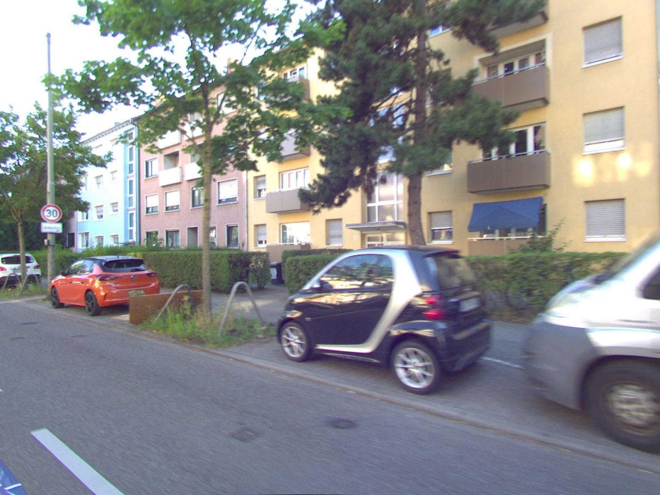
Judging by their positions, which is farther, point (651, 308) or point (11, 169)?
point (11, 169)

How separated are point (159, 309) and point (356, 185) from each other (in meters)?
6.03

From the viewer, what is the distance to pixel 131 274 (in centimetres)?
1015

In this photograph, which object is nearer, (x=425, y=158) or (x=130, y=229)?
(x=425, y=158)

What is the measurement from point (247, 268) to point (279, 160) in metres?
6.25

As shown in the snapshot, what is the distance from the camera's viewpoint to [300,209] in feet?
66.8

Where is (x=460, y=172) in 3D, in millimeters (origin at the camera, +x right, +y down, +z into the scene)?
(5050, -2820, 16266)

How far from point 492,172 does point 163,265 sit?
12612 mm

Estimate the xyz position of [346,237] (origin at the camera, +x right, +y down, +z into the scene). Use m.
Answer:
(0.77, -0.47, 19.60)

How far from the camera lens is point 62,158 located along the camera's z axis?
15.5 m

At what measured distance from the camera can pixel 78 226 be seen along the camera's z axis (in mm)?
40124

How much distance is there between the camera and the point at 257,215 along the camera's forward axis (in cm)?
2348

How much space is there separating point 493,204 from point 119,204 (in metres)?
31.0

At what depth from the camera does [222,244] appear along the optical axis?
25719 millimetres

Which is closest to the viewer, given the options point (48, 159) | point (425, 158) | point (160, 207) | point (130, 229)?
point (425, 158)

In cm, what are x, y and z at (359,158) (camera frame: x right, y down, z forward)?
(74, -223, 1063)

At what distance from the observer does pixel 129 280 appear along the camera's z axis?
10076 mm

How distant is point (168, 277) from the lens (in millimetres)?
15641

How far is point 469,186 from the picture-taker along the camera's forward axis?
49.7ft

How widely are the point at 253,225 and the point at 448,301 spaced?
20.2 m

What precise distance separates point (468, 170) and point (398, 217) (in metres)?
3.65

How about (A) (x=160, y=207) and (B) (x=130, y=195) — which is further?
(B) (x=130, y=195)

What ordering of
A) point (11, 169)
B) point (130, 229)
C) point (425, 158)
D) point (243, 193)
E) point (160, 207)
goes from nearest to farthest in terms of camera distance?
point (425, 158) → point (11, 169) → point (243, 193) → point (160, 207) → point (130, 229)
